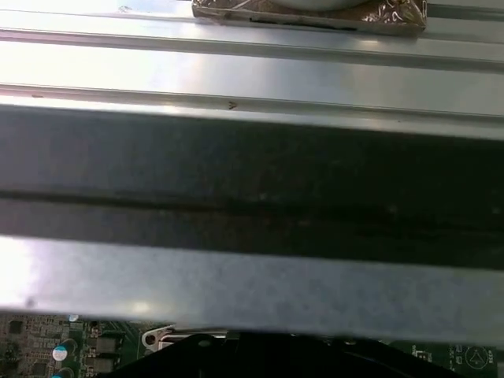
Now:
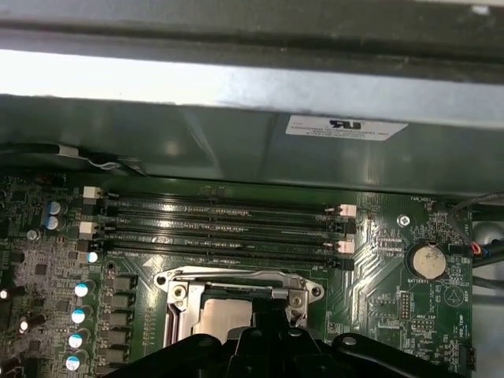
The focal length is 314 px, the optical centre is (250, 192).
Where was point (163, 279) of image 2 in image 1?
[152, 338]
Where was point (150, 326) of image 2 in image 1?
out of view
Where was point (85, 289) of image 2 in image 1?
[64, 352]
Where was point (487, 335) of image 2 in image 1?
out of view
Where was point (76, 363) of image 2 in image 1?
out of view
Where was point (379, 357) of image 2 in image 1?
on the gripper
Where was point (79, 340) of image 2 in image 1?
out of view
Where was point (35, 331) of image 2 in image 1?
out of view
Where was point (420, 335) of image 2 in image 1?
out of view
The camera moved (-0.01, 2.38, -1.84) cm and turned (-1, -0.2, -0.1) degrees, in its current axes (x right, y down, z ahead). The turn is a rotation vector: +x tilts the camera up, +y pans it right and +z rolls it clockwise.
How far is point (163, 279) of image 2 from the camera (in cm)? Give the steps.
Match in image 1: (152, 338)
Lens distortion: small
Corrected for the turn = (152, 338) rotated by (1, 0.2, 0.1) degrees = (154, 331)
Parallax in y = 331 - 279 = 52 px
Pixels from centre = 331 - 192 = 139 px
Depth = (focal length * move down - pixels from centre * move ahead) / parallax = (314 * 2.38 - 139 * (-1.84)) / 52 = (747.32 - (-255.76)) / 52 = 1003.08 / 52 = 19.3 cm
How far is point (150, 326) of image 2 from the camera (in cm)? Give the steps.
Match in image 1: out of view, so can't triangulate
Depth by eye ~ 18.6 cm
